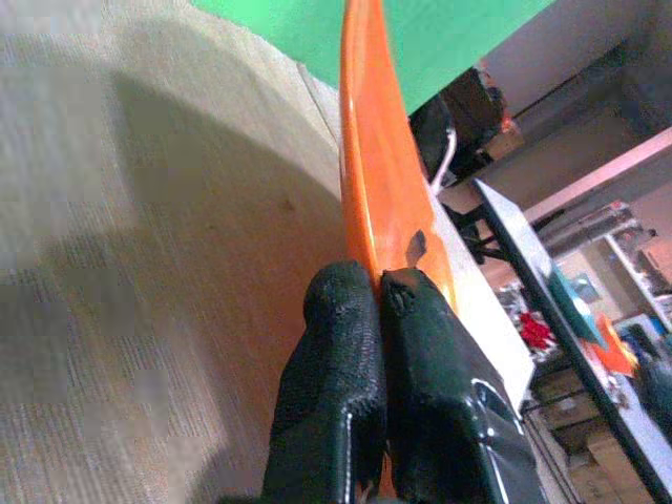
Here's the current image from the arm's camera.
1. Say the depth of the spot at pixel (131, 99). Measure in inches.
7.0 in
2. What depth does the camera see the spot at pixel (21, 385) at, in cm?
9.8 cm
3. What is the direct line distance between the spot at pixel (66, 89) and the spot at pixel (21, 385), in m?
0.106 m
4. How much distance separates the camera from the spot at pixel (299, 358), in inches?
2.7 in
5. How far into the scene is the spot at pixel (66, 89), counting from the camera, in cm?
15.1 cm
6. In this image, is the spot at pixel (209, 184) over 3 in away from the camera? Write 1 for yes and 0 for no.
1
